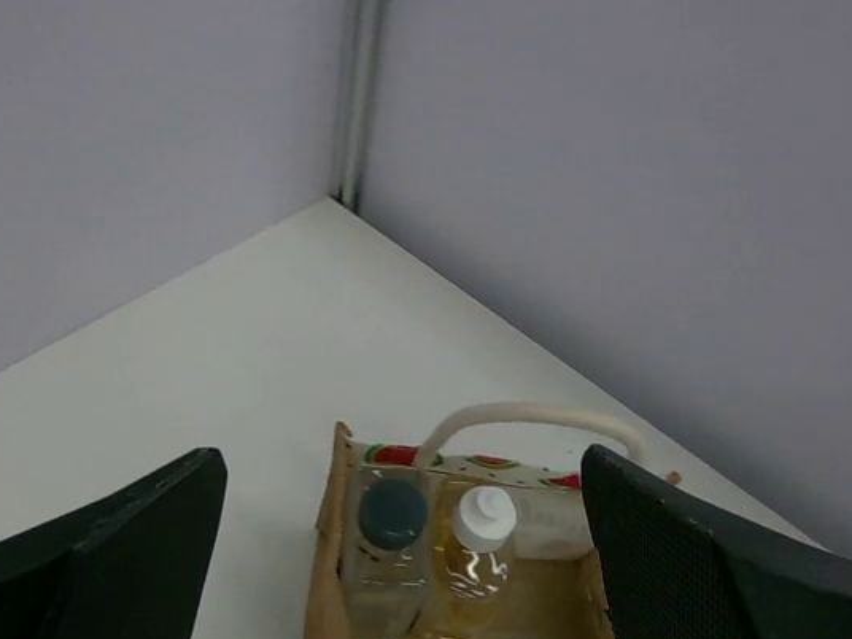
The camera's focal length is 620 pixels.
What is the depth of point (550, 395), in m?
0.614
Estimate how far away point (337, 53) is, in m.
0.616
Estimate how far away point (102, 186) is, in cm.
50.1
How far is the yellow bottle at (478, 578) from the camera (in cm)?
34.3
